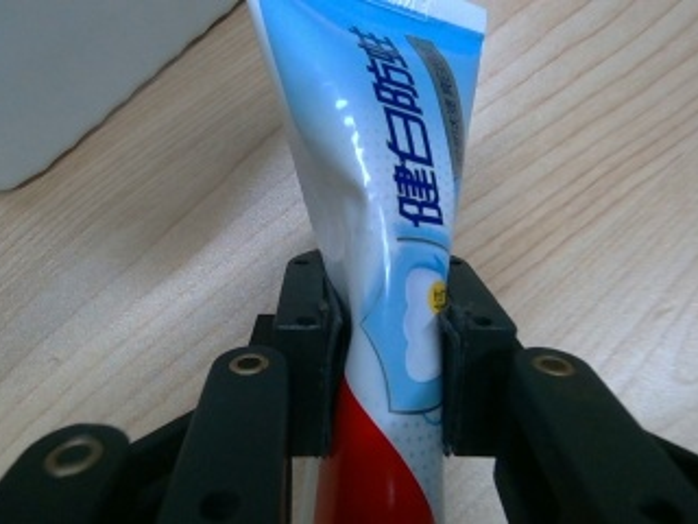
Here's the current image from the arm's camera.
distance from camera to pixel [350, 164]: 78 millimeters
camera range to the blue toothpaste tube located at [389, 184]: 80 millimeters
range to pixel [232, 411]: 61 millimeters
